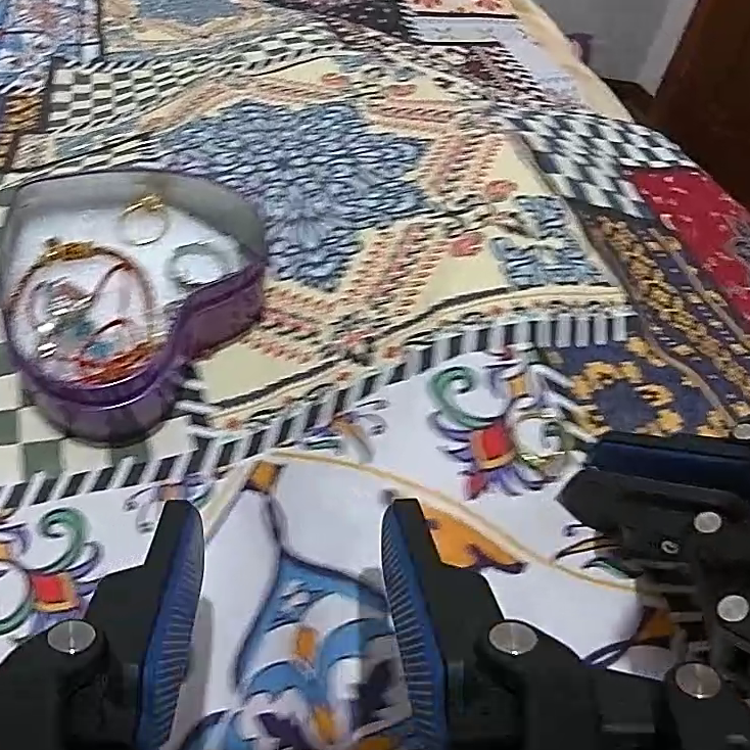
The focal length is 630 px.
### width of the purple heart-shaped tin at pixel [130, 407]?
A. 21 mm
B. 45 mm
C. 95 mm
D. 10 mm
C

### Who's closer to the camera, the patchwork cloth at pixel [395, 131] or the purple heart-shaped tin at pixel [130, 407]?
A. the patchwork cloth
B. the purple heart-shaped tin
B

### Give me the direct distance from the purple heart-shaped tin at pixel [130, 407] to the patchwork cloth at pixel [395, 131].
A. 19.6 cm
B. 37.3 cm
A

